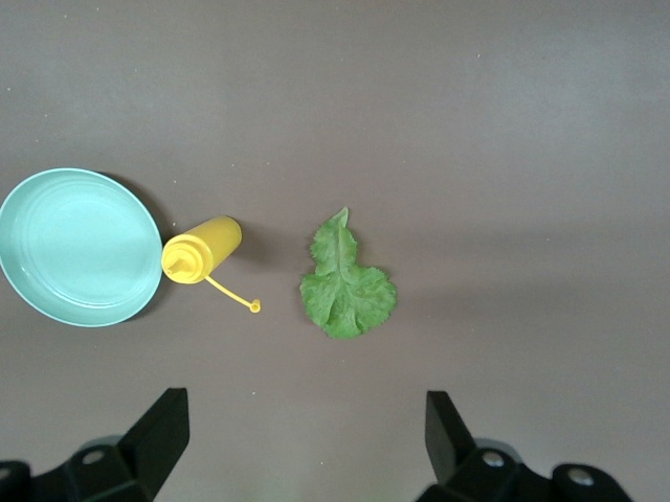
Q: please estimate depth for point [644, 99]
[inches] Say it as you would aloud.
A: Nineteen inches.
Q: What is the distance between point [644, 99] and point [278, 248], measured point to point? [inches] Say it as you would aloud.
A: Nineteen inches.
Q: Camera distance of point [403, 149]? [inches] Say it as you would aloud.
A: Nineteen inches.
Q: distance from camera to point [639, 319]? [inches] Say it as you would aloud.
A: Twenty-one inches.
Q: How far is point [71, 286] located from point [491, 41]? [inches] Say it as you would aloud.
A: Twenty-three inches.
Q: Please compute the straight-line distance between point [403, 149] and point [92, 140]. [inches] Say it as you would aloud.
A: Fifteen inches.
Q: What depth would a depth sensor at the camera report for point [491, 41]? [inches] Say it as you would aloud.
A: Eighteen inches.
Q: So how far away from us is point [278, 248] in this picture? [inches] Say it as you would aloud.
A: Twenty inches.
